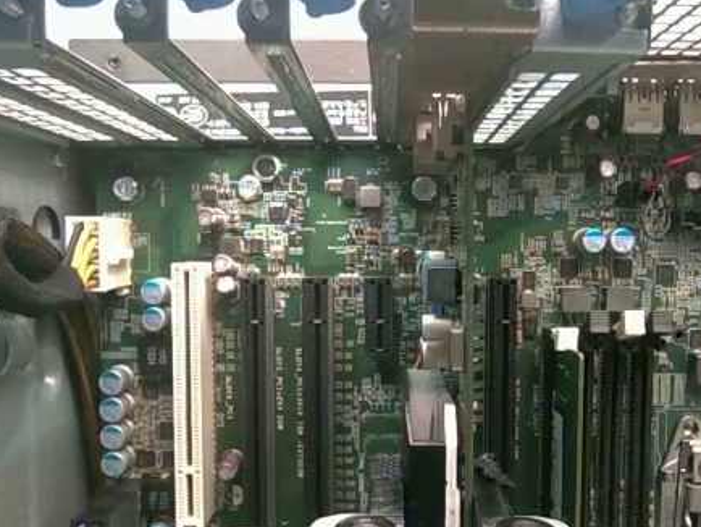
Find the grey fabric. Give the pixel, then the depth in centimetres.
Not in this picture
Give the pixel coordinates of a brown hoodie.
Brown hoodie not visible
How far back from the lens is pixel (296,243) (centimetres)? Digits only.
21.7
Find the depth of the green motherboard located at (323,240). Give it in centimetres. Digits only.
21.7
